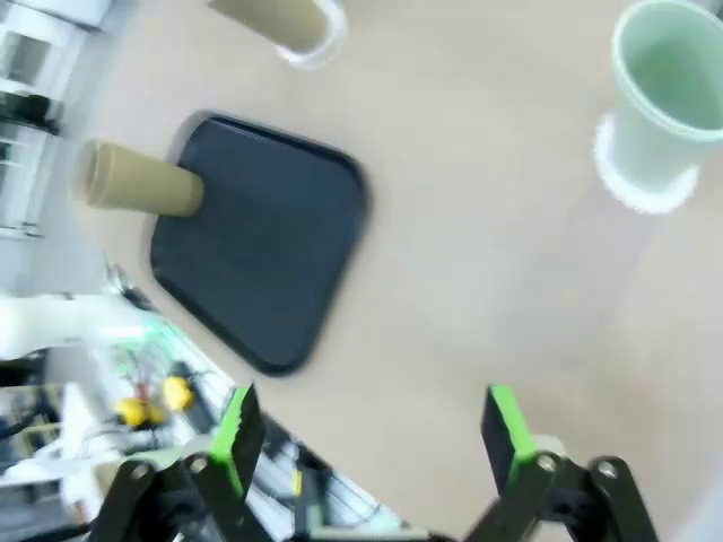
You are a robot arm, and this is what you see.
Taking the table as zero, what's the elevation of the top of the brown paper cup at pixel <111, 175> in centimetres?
16
